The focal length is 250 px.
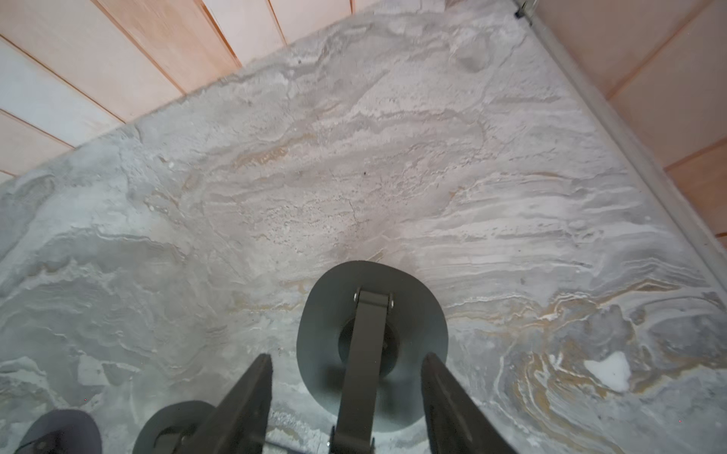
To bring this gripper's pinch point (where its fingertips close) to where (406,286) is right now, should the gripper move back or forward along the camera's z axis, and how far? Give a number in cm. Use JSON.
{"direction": "forward", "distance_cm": 5.0}

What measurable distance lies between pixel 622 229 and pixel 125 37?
38.5cm

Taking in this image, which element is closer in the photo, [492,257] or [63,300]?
[492,257]

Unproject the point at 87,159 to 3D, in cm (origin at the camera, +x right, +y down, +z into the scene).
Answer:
(-27.0, -6.2, 26.6)

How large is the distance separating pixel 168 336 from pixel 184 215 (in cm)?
9.3

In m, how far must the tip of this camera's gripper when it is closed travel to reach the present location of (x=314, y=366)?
0.061

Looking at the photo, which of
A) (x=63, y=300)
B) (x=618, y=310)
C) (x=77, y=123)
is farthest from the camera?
(x=77, y=123)

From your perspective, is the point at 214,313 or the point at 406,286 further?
the point at 214,313

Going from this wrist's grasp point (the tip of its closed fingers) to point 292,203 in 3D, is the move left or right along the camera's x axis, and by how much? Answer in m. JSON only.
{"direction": "left", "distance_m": 0.042}

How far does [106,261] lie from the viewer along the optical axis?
0.749 feet

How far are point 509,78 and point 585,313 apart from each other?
0.537 ft

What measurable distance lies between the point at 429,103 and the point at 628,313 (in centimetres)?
18.0

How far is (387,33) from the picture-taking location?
230 mm

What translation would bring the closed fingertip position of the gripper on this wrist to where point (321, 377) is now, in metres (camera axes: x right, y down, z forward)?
(-0.013, 0.032, 0.050)

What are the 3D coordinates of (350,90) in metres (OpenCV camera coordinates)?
(0.004, -0.109, 0.223)

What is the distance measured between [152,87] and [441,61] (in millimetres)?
270

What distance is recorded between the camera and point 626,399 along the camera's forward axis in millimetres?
139

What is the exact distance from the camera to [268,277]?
0.195m

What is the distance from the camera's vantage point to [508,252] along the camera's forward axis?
16.8 centimetres

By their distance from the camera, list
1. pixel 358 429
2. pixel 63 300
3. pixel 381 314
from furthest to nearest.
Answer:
pixel 63 300 → pixel 381 314 → pixel 358 429

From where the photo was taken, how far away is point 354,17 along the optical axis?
243mm

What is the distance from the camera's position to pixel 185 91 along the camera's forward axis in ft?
0.852

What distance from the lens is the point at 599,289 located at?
153 millimetres

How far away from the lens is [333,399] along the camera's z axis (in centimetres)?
14.1

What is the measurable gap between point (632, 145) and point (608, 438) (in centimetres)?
21.2

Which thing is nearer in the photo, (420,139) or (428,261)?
(428,261)

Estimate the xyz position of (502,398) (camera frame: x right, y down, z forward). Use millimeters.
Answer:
(92, 97, 149)
